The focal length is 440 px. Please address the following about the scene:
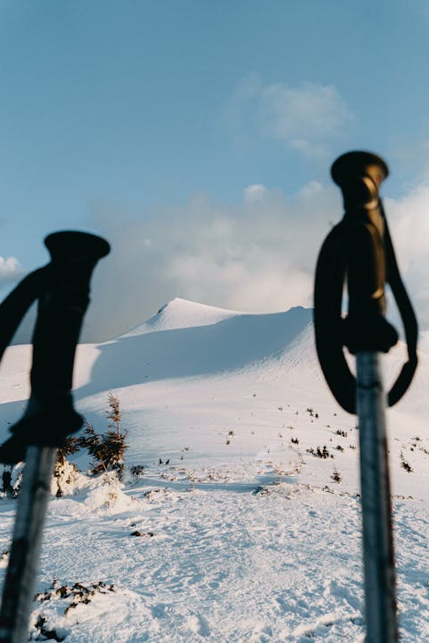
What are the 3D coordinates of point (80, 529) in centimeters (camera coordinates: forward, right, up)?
(696, -210, -326)

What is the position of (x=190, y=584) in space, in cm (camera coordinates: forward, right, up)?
(487, -26, -288)

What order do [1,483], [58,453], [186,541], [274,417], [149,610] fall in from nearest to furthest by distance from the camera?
[149,610], [186,541], [58,453], [1,483], [274,417]

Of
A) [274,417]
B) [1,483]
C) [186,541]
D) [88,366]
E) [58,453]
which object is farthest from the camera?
[88,366]

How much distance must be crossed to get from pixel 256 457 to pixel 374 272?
12096mm

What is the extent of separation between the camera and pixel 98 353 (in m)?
46.3

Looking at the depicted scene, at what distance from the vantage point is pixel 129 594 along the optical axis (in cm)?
448

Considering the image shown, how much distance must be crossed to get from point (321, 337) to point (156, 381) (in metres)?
34.4

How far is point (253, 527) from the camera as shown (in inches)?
280

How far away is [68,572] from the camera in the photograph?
16.6 ft

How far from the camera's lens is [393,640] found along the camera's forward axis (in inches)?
47.1

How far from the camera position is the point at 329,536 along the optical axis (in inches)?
268

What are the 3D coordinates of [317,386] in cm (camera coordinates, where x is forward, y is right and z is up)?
(3119, 728, -458)

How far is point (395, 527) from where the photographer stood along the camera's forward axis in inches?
306

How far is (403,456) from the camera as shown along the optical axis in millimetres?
15806

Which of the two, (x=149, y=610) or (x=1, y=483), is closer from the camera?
(x=149, y=610)

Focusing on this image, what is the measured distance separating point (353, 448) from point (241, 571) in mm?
11643

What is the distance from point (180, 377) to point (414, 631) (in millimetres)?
32491

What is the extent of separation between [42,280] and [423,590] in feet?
18.4

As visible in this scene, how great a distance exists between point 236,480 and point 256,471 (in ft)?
3.58

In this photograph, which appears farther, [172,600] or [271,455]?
[271,455]

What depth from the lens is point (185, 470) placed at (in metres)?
11.7

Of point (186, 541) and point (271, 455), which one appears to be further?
point (271, 455)
